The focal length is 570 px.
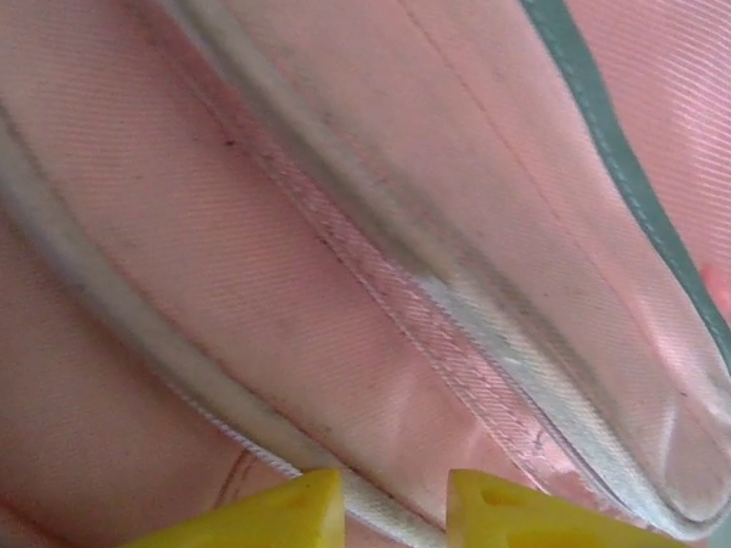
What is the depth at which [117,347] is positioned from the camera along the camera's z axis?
0.295 ft

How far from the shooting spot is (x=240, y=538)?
0.232ft

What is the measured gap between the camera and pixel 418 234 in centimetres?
9.8

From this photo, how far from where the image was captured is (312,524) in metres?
0.072

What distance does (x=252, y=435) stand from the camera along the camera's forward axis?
3.74 inches

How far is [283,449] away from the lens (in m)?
0.097

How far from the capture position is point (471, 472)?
0.087m

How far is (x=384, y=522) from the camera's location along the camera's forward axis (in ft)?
0.351

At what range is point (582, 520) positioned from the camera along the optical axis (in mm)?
71

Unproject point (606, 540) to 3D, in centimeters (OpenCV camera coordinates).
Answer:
(2.9, 3.2, 6.6)
